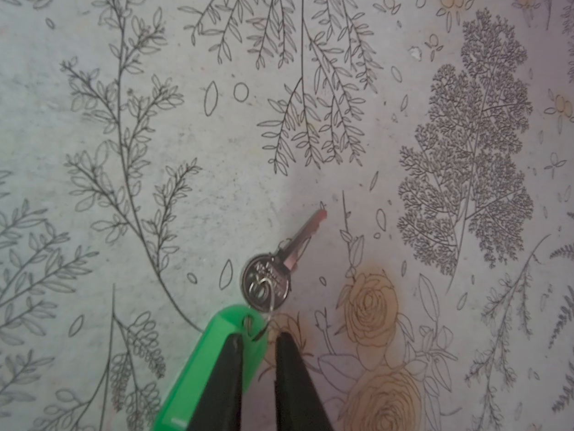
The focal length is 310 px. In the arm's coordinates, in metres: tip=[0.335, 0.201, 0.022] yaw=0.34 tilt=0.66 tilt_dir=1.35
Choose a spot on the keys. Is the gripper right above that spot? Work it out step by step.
Keys: at (264, 283)
Where the gripper would land: (247, 344)
Error right in the picture ≈ 0.008 m
Error up in the picture ≈ 0.016 m
Picture right, in the arm's axes = (cos(yaw), sin(yaw)) = (cos(0.34), sin(0.34)) = (0.943, 0.333)
Picture up, in the arm's axes = (-sin(yaw), cos(yaw)) = (-0.333, 0.943)
Move = error right · picture right + error up · picture up = 0.008 · (0.943, 0.333) + 0.016 · (-0.333, 0.943) = (0.002, 0.018) m
New position = tip + move = (0.335, 0.201) + (0.002, 0.018) = (0.337, 0.219) m
Length of the move = √(0.002² + 0.018²) = 0.018 m
Lined up (within 0.02 m)? 0.018 < 0.02, so yes
